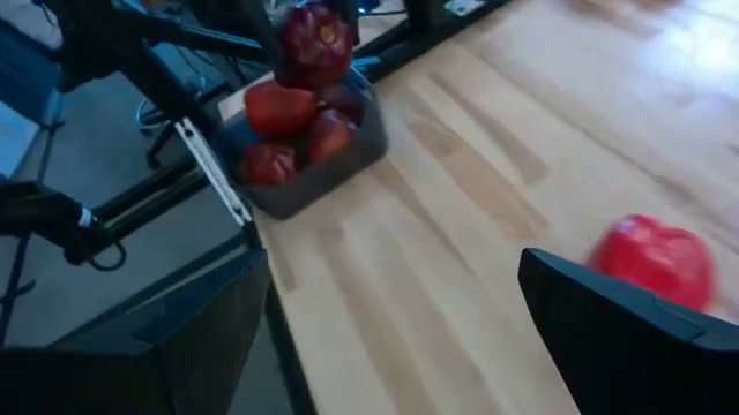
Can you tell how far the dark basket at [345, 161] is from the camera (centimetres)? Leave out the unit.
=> 45.0
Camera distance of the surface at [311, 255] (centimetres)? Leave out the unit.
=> 43.0
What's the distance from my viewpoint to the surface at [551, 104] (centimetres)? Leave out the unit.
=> 43.3
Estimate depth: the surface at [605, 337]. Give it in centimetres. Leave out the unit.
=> 7.4
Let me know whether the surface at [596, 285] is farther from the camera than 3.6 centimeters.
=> yes
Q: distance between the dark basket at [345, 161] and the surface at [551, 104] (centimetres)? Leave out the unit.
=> 25.0
